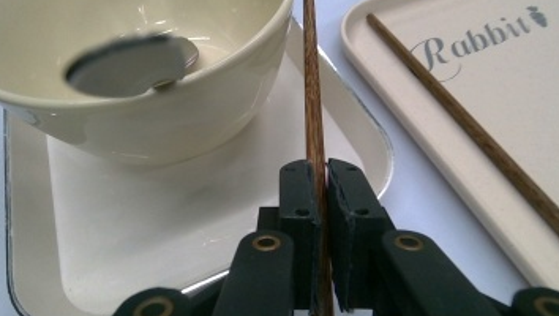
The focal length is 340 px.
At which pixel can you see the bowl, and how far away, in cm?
(185, 98), 9.9 cm

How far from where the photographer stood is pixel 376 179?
0.142 meters

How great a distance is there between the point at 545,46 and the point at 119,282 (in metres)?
0.247

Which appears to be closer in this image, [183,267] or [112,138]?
[112,138]

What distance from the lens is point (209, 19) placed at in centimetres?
18.3

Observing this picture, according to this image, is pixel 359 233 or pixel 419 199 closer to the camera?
pixel 359 233

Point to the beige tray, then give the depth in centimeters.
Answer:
[548,122], 16.3 centimeters

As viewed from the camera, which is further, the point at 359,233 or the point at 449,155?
the point at 449,155

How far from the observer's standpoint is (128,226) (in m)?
0.142

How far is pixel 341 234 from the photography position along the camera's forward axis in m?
0.081

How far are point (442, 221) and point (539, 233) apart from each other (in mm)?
36

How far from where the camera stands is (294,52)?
0.190m

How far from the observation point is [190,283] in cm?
12.8

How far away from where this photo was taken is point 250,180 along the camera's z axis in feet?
0.498

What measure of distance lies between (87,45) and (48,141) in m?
0.051

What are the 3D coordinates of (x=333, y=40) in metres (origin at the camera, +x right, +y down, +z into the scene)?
(0.032, -0.070, 0.205)

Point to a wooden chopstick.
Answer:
(311, 81)

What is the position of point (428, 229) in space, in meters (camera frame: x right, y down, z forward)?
(0.061, 0.030, 0.139)

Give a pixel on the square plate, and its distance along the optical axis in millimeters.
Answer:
[144,256], 135 millimeters

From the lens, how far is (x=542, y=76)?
0.180m

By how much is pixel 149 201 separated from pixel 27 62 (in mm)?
73
